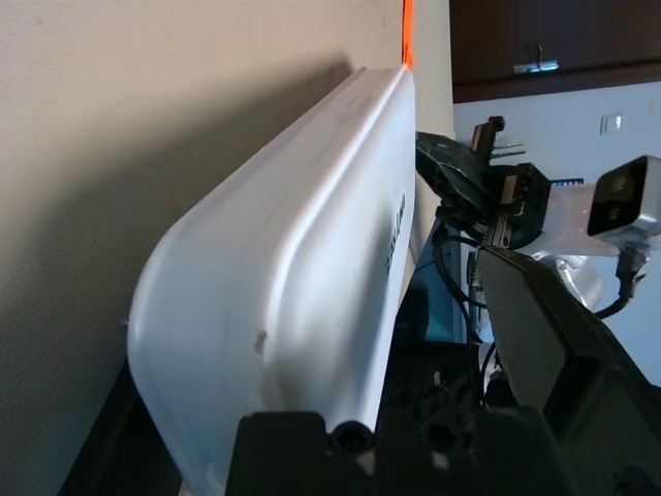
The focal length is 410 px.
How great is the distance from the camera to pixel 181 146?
98mm

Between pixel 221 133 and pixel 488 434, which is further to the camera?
pixel 221 133

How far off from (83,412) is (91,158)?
0.161 feet

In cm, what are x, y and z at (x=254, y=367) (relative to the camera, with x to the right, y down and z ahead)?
(-1.2, 1.8, 6.3)

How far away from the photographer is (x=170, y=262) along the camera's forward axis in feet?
0.218

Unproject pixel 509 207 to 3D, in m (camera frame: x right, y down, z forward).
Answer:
(0.115, -0.028, 0.261)

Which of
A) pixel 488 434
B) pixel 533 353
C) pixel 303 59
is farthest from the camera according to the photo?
pixel 303 59

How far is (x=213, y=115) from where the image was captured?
4.23 inches

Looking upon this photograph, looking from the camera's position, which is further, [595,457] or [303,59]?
[303,59]

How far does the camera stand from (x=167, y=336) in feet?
0.211

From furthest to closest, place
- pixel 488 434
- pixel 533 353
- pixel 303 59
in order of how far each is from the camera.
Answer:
pixel 303 59
pixel 533 353
pixel 488 434

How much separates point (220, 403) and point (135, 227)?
0.144 feet

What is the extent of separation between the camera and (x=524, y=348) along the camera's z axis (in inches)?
3.58

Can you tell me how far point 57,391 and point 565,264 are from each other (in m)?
0.326

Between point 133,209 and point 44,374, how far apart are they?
35 mm

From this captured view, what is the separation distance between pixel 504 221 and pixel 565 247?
0.131ft

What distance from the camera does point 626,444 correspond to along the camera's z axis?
0.064m

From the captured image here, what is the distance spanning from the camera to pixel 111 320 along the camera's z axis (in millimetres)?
83

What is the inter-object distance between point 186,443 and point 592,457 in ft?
0.233

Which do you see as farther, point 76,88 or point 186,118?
point 186,118

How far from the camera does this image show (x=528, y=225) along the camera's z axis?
26.0cm

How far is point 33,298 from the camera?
68 millimetres

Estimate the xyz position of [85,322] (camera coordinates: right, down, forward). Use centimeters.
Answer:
(-4.7, 1.4, 7.8)
